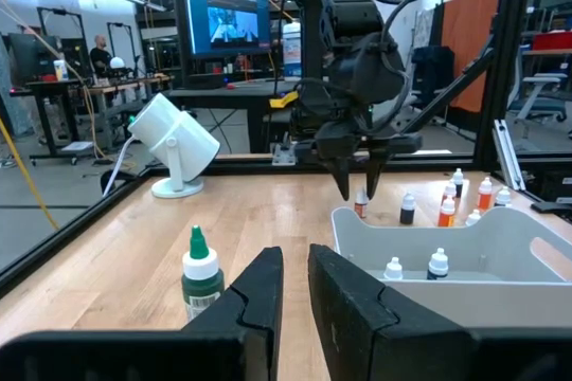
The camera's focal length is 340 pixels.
If the image were rotated 180 degrees, which side of the green cap seen at column 197, row 242 would the white-capped bottle seen at column 395, row 269 be on, right or left?

left

Which side of the white-capped bottle seen at column 395, row 269 do I put my fingers on to slide it farther from the gripper, right or left, in the camera view?

left

